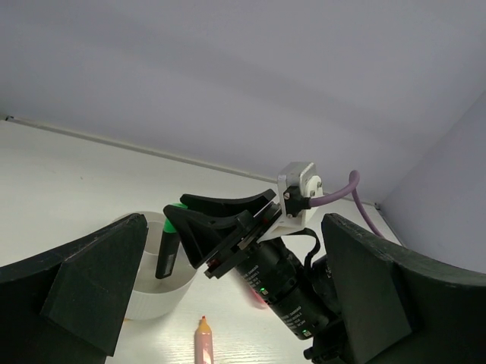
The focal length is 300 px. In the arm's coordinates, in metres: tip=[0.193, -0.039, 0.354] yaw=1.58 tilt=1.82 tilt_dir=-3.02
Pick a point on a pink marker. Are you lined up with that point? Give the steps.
Pink marker: pixel (203, 345)
Spot straight below the gripper: below the picture
Error right in the picture ≈ 0.083 m
Error up in the picture ≈ 0.105 m
Picture right, in the arm's axes = (cos(yaw), sin(yaw)) = (cos(1.58), sin(1.58)) = (-0.009, 1.000)
Picture up, in the arm's axes = (-sin(yaw), cos(yaw)) = (-1.000, -0.009)
Move = error right × picture right + error up × picture up = 0.083 × (-0.009, 1.000) + 0.105 × (-1.000, -0.009) = (-0.106, 0.082) m
New position = tip + move = (0.193, -0.039) + (-0.106, 0.082) = (0.087, 0.043) m
Length of the move = √((-0.106)² + 0.082²) = 0.134 m
Lined up (within 0.02 m)? 0.134 ≥ 0.02, so no
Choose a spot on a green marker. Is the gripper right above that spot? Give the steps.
Green marker: pixel (171, 240)
Spot straight below the gripper: below the picture
Error right in the picture ≈ -0.014 m
Error up in the picture ≈ 0.140 m
Picture right, in the arm's axes = (cos(yaw), sin(yaw)) = (cos(1.58), sin(1.58)) = (-0.009, 1.000)
Picture up, in the arm's axes = (-sin(yaw), cos(yaw)) = (-1.000, -0.009)
Move = error right × picture right + error up × picture up = -0.014 × (-0.009, 1.000) + 0.140 × (-1.000, -0.009) = (-0.140, -0.015) m
New position = tip + move = (0.193, -0.039) + (-0.140, -0.015) = (0.053, -0.054) m
Length of the move = √((-0.140)² + (-0.015)²) = 0.141 m
Lined up (within 0.02 m)? 0.141 ≥ 0.02, so no
